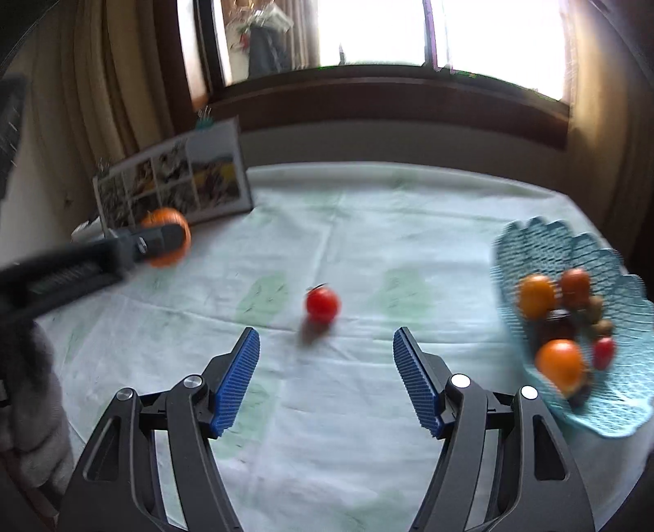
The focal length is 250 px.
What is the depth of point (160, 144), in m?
0.290
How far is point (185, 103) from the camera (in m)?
0.593
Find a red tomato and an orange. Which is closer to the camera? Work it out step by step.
Red tomato: pixel (323, 303), depth ≈ 18.8 cm
Orange: pixel (536, 292), depth ≈ 14.1 cm
Comparison: 14.1 < 18.8
Closer to the camera: orange
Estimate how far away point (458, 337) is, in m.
0.169
